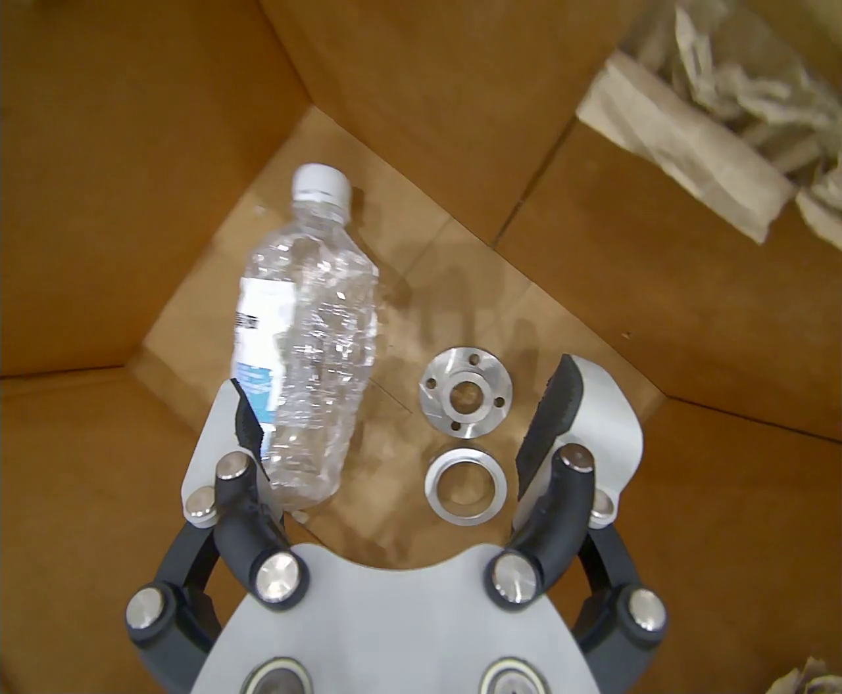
Prompt: closest to cam between the bottle and the round metal fitting at (475, 367)? Use a full sentence.
Response: From the camera's viewpoint, the closer of the bottle and the round metal fitting at (475, 367) is the bottle.

Prompt: the round metal fitting at (475, 367), width
Use a full sentence.
Response: A grasp on the round metal fitting at (475, 367) requires a jaw opening of about 5.8 cm.

Prompt: Next, the distance between the round metal fitting at (475, 367) and the bottle at (305, 331). Use a full sentence.
Response: The estimated distance from the bottle at (305, 331) to the round metal fitting at (475, 367) is 10.3 cm.

